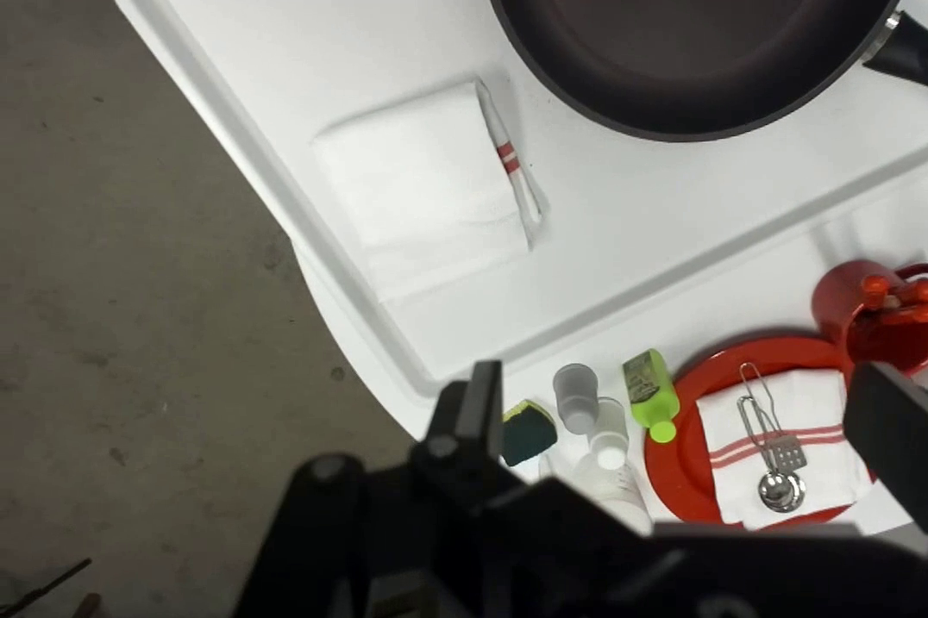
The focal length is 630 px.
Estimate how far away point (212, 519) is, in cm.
158.7
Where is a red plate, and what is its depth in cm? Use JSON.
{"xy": [668, 469], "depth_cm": 67.8}
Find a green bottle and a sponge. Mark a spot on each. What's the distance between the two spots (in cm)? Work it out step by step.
Green bottle: at (652, 392), depth ≈ 56.8 cm
Sponge: at (528, 431), depth ≈ 65.6 cm
Offset across the image ≈ 12.6 cm
Depth offset = 65.6 − 56.8 = 8.8 cm
Total distance = √(offset across the image² + depth offset²) = √(12.6² + 8.8²) = 15.4 cm
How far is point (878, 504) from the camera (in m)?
0.725
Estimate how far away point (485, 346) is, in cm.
62.5
